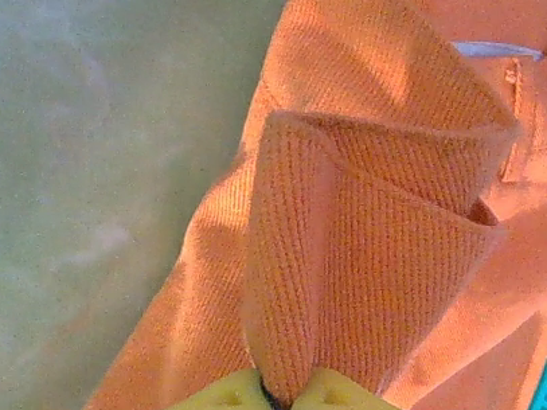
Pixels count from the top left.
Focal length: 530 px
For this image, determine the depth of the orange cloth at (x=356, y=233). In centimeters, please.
10.4 centimeters.
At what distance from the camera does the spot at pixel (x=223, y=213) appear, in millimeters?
152 millimeters.
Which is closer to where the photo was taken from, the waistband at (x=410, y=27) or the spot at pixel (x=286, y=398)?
The spot at pixel (x=286, y=398).
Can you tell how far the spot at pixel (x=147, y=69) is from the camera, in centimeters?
13.9 centimeters.
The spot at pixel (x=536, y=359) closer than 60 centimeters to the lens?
Yes.
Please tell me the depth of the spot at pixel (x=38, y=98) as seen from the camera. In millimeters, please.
124 millimeters.
